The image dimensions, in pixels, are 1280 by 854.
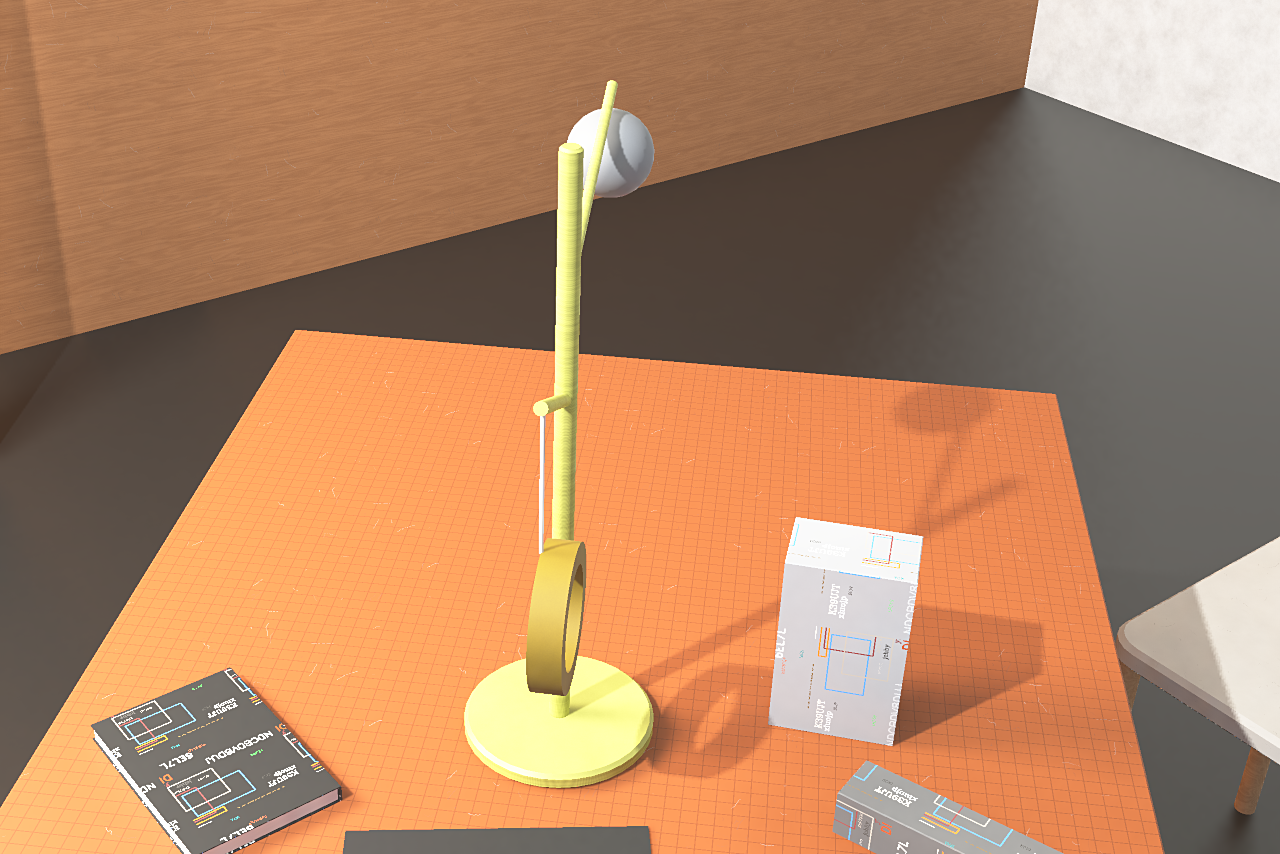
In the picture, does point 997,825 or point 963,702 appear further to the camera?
point 963,702

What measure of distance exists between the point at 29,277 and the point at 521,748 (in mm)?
2262

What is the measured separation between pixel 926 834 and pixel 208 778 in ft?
1.73

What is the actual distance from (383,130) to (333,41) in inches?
9.36

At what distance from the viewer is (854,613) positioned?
1.26m

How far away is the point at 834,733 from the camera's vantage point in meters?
1.32

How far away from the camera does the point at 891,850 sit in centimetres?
120.0

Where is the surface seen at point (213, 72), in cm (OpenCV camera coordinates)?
(-83.5, -69.4, 323.9)

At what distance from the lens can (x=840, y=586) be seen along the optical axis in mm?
1248

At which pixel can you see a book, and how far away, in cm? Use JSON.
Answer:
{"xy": [215, 765], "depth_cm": 124.2}

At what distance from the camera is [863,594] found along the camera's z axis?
1247 millimetres

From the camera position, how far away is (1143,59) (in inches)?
177.19

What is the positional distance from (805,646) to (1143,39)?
11.944 ft

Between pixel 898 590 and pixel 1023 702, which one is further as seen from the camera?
pixel 1023 702

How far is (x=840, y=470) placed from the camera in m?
1.67

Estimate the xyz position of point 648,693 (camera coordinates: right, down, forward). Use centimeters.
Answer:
(0.7, 21.8, 135.7)

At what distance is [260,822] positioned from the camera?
1.19 metres
